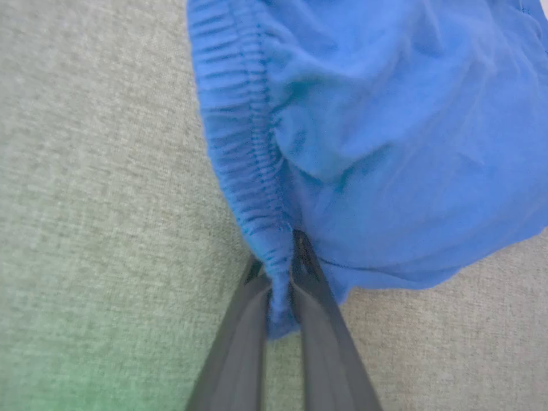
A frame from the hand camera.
40 mm: is the spot at (27, 213) farther than that from the camera?
Yes
depth from camera for the spot at (63, 138)
Tell me briefly.
Somewhere near 85 mm.
distance from the spot at (136, 197) to the spot at (355, 247)? Tell me briefly.
Looks like 73 mm.
From the camera's point of view, is the spot at (22, 188) or the spot at (186, 74) farther away? Tell me briefly.
The more distant is the spot at (186, 74).
